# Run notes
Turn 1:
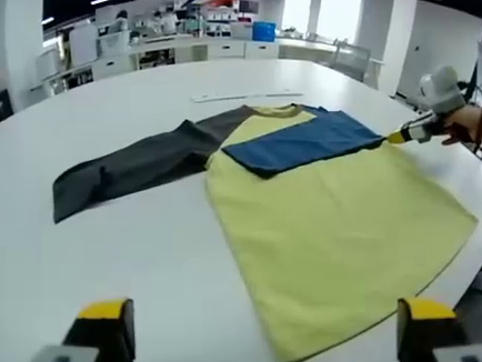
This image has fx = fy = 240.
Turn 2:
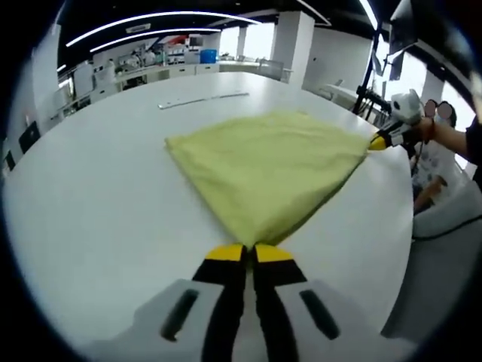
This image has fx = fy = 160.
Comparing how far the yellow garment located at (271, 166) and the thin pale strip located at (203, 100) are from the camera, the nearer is the yellow garment.
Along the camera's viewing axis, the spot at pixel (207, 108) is 363 mm out.
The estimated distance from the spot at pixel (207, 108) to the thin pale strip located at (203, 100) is 81 mm.
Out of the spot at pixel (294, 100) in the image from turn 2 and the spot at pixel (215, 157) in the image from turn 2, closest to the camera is the spot at pixel (215, 157) in the image from turn 2.
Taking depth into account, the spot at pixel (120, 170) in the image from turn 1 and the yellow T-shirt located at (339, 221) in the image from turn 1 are 292 mm apart.
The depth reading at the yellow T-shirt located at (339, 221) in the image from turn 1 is 240 mm.
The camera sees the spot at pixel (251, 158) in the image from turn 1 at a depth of 326 mm.
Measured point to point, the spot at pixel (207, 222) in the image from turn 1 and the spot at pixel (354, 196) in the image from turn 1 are 186 mm apart.
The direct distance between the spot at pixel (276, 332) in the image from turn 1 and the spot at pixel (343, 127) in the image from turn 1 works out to 411 mm.
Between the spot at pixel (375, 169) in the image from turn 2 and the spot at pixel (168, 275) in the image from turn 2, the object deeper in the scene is the spot at pixel (375, 169) in the image from turn 2.
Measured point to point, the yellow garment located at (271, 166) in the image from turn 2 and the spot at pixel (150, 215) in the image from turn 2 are 155 mm apart.
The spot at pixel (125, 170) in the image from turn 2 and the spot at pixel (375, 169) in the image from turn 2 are 445 mm apart.
